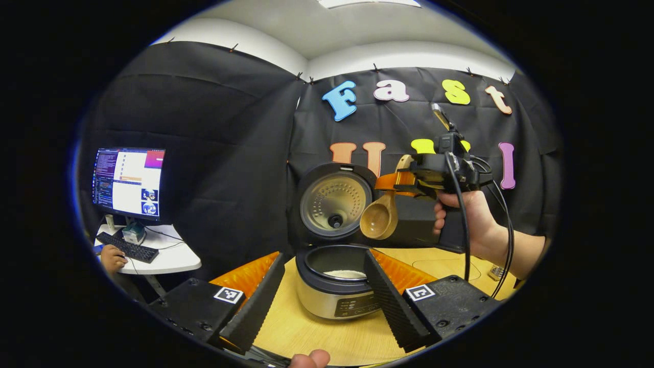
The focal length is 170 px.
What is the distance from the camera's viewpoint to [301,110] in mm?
1037

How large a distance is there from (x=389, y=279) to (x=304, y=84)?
1.421 metres

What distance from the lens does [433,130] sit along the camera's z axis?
26.20 inches

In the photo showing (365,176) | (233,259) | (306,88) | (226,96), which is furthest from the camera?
(306,88)

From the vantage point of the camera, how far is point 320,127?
99.1 centimetres

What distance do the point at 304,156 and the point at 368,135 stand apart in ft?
1.338

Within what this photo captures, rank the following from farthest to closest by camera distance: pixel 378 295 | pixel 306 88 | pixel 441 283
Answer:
pixel 306 88 > pixel 378 295 > pixel 441 283

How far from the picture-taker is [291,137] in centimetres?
101.9

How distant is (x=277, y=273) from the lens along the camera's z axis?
11.4 centimetres

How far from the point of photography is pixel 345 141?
0.920 m

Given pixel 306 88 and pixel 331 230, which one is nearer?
pixel 331 230

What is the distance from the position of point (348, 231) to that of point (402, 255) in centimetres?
41.4

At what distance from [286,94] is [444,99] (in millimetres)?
1032

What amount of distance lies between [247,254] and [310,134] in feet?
3.040

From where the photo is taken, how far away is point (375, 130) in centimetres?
84.3

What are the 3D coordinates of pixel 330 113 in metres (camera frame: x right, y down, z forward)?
(0.030, -0.543, 0.979)

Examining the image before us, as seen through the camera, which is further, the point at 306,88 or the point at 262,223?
the point at 306,88

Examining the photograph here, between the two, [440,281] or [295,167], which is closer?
[440,281]

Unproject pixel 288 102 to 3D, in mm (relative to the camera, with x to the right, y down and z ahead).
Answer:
(-260, -665, 989)

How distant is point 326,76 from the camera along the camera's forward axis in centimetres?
105.6

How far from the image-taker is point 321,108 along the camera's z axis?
3.315 ft

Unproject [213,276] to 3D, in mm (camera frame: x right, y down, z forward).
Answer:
(-642, 588, 626)

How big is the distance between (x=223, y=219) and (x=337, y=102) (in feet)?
3.487
